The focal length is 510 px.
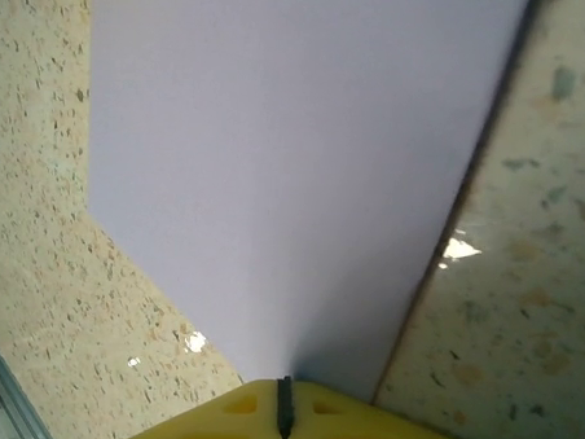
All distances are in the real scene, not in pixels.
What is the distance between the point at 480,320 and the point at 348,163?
0.027 metres

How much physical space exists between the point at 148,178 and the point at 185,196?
15 millimetres

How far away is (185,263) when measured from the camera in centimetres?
11.2

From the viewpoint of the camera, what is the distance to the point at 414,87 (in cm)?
6.2

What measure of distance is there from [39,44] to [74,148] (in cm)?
3.2

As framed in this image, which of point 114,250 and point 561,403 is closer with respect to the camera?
point 561,403

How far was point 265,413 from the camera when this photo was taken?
7.6cm

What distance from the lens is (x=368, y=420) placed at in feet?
0.242

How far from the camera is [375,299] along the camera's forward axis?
0.075m

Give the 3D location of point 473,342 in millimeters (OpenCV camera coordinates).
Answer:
(23, 16, 64)

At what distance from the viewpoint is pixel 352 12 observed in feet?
0.215

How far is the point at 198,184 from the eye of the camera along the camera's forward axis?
0.101 m

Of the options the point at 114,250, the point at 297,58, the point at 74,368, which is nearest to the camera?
the point at 297,58

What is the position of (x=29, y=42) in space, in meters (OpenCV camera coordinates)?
(-0.079, -0.053, 0.148)

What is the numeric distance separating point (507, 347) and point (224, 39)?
6.4 cm

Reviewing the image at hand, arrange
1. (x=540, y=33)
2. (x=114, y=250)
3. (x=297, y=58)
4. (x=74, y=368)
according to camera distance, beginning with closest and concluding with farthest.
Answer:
(x=540, y=33) < (x=297, y=58) < (x=114, y=250) < (x=74, y=368)

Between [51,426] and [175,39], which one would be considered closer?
[175,39]

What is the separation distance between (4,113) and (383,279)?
17.0 centimetres

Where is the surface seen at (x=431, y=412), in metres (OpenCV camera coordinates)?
(0.020, 0.027, 0.072)

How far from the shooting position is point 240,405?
0.259 feet

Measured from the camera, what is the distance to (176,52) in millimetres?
96

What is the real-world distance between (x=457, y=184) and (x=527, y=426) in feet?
0.101

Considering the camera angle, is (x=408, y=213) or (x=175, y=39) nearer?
(x=408, y=213)
